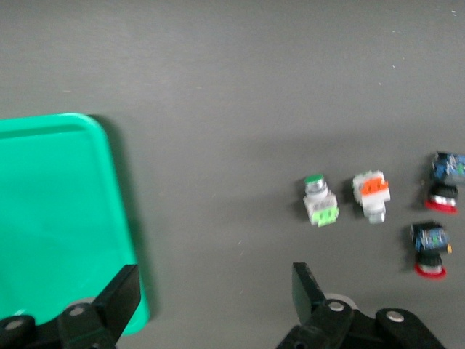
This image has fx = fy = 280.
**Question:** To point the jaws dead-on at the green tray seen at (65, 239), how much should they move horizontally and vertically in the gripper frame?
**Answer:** Go 23.7 centimetres left and 4.9 centimetres down.

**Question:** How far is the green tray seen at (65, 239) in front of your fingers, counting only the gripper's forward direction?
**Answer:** 24.0 centimetres more.

